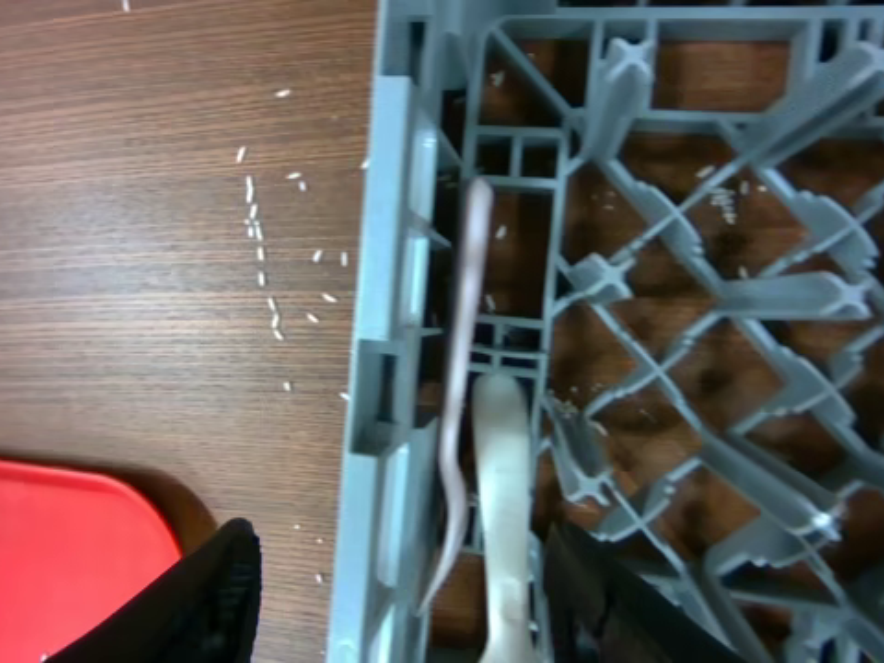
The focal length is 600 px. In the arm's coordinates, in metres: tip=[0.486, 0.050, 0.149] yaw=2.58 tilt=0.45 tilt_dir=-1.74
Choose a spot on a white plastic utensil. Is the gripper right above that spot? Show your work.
White plastic utensil: pixel (500, 398)
Going straight down, the gripper lands at: (468, 417)
Gap right in the image ≈ 0.012 m
Gap up in the image ≈ 0.007 m
Image right, in the arm's axes = (cos(yaw), sin(yaw)) = (cos(2.58), sin(2.58)) = (-0.846, 0.533)
Image up, in the arm's axes = (-sin(yaw), cos(yaw)) = (-0.533, -0.846)
Move = gap right · image right + gap up · image up = 0.012 · (-0.846, 0.533) + 0.007 · (-0.533, -0.846) = (-0.014, 0.000) m
Target = tip + move = (0.486, 0.050) + (-0.014, 0.000) = (0.472, 0.050) m
Distance to move = √((-0.014)² + 0.000²) = 0.014 m
Lined up (within 0.02 m)? 0.014 < 0.02, so yes
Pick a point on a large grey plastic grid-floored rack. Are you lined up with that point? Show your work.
Large grey plastic grid-floored rack: pixel (761, 297)
Going straight down, the gripper lands at: (468, 417)
Gap right in the image ≈ 0.104 m
Gap up in the image ≈ 0.047 m
Image right, in the arm's axes = (cos(yaw), sin(yaw)) = (cos(2.58), sin(2.58)) = (-0.846, 0.533)
Image up, in the arm's axes = (-sin(yaw), cos(yaw)) = (-0.533, -0.846)
Move = gap right · image right + gap up · image up = 0.104 · (-0.846, 0.533) + 0.047 · (-0.533, -0.846) = (-0.113, 0.016) m
Target = tip + move = (0.486, 0.050) + (-0.113, 0.016) = (0.373, 0.066) m
Distance to move = √((-0.113)² + 0.016²) = 0.114 m
Lined up (within 0.02 m)? 0.114 ≥ 0.02, so no
